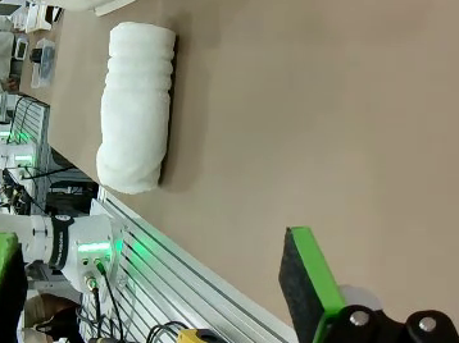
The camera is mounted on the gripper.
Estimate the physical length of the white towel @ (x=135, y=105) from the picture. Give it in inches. 8.3 inches
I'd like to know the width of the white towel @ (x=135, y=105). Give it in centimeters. 8.5 centimeters
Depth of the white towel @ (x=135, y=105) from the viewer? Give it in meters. 0.551 meters
